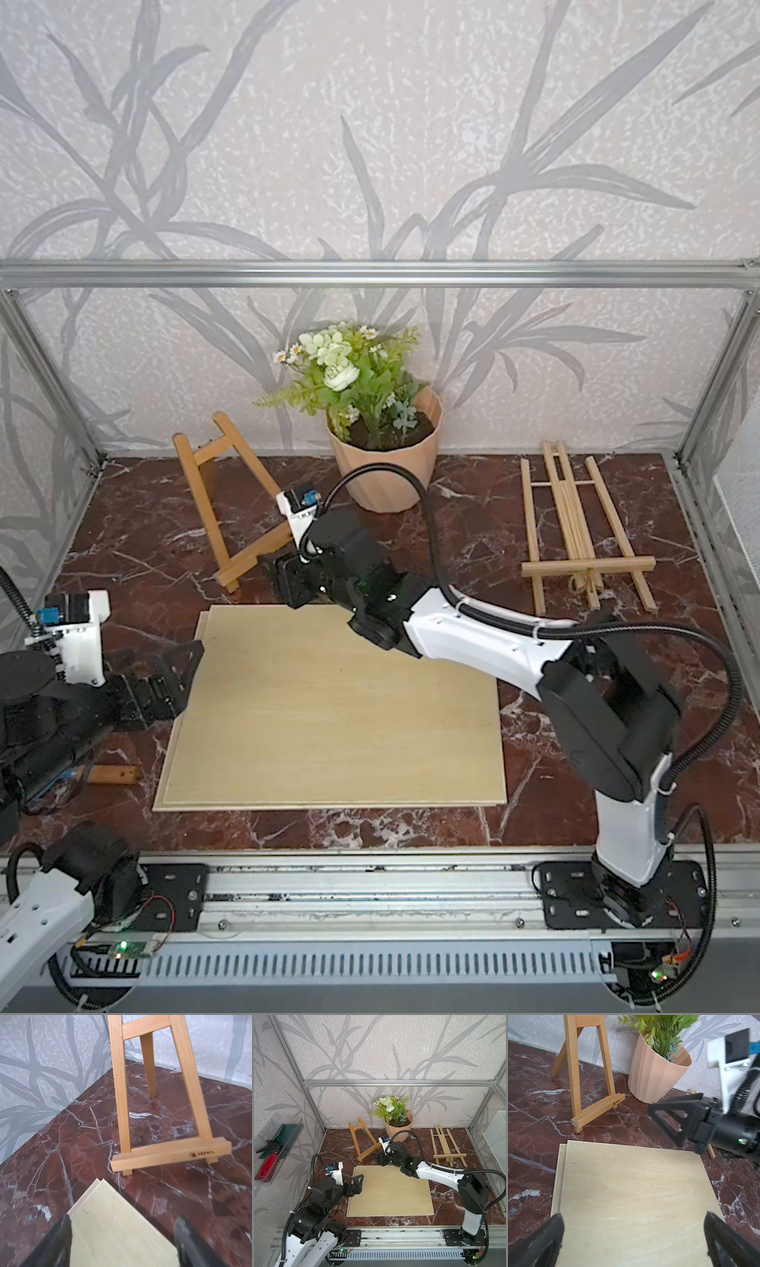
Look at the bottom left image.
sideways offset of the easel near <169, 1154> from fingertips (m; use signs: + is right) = 0.08
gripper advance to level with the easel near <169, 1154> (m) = 0.16
